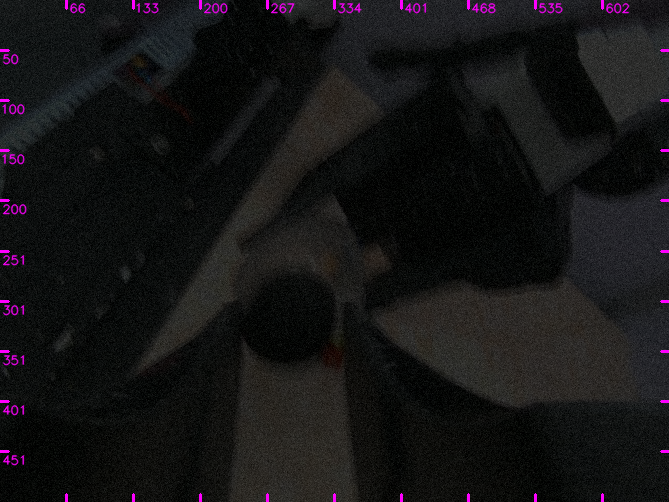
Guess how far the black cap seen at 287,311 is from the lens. 136 millimetres.
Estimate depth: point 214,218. 393 millimetres.
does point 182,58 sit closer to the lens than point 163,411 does No.
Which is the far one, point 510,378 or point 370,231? Point 510,378.
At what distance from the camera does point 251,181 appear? 440 millimetres.
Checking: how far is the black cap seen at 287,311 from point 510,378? 500 millimetres.
